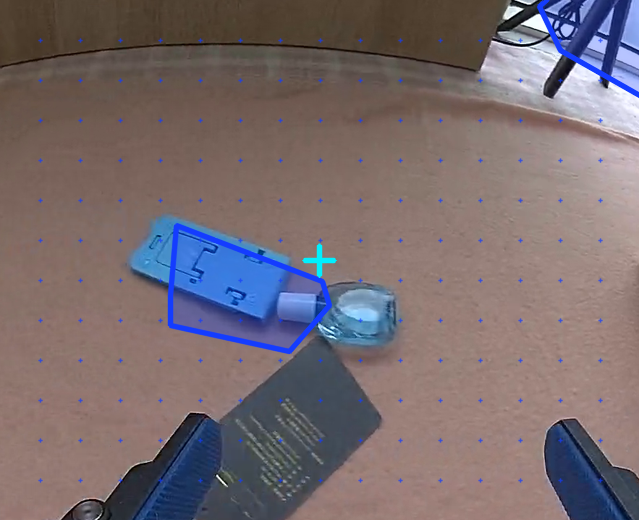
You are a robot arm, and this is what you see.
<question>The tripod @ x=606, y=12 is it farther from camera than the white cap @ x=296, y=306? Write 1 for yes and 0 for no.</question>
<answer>1</answer>
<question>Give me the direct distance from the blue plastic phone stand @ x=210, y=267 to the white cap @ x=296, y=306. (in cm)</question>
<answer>4.7</answer>
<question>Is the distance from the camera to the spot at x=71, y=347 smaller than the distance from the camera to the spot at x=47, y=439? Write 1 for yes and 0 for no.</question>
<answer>0</answer>
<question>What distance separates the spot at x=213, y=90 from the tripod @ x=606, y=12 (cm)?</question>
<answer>37.5</answer>
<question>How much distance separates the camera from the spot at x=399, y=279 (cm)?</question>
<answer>23.7</answer>
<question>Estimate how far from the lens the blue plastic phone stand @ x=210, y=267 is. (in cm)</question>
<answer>21.8</answer>
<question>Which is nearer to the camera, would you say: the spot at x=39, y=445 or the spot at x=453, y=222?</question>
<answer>spot at x=39, y=445</answer>
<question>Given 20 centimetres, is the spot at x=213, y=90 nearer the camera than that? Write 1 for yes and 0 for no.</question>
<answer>0</answer>
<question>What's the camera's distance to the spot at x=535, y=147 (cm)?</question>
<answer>32.6</answer>
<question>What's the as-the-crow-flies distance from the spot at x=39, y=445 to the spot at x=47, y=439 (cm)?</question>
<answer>0.6</answer>
